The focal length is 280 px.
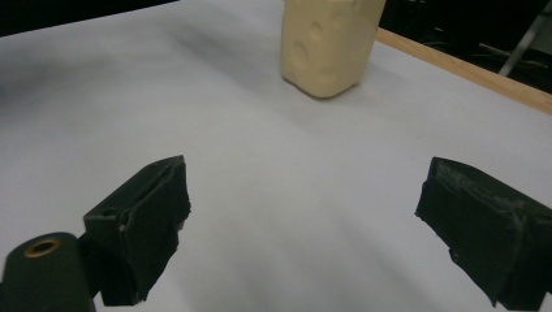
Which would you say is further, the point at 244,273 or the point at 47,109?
the point at 47,109

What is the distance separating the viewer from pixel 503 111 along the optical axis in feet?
1.07

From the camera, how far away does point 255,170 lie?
9.83 inches

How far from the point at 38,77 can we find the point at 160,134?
19.7cm

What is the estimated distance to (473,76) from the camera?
0.41 metres

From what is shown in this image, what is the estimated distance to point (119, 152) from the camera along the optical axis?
0.26 m

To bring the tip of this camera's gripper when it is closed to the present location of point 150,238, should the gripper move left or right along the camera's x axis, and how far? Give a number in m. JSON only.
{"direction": "left", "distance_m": 0.040}

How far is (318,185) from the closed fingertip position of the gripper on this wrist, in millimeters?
134

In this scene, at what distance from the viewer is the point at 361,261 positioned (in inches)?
7.75

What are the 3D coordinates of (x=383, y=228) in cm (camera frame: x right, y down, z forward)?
(8.2, 5.5, 21.5)

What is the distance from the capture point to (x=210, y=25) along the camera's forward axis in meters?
0.46

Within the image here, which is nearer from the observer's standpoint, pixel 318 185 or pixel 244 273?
pixel 244 273

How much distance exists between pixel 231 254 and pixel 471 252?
0.508 feet

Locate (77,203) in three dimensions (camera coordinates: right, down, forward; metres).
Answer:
(-0.156, 0.038, 0.221)

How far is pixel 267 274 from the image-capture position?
0.618 feet

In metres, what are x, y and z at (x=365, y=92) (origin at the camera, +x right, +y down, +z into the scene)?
(0.108, -0.075, 0.339)

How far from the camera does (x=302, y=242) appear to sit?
20.5cm

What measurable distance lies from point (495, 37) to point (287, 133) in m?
1.74

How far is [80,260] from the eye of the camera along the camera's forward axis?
0.06 metres

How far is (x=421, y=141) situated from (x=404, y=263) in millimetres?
138

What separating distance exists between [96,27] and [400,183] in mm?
484

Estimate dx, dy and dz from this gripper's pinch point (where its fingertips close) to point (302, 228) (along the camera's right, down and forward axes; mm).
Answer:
(12, 48, 101)

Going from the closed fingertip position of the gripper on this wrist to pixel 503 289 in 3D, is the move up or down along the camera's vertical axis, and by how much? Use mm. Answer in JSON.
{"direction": "down", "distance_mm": 24}

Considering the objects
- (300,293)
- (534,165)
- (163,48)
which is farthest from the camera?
(163,48)

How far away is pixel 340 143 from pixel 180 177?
21.5 centimetres

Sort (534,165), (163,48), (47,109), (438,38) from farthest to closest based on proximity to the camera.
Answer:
(438,38) > (163,48) > (47,109) > (534,165)

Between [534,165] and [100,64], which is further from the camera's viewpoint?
[100,64]
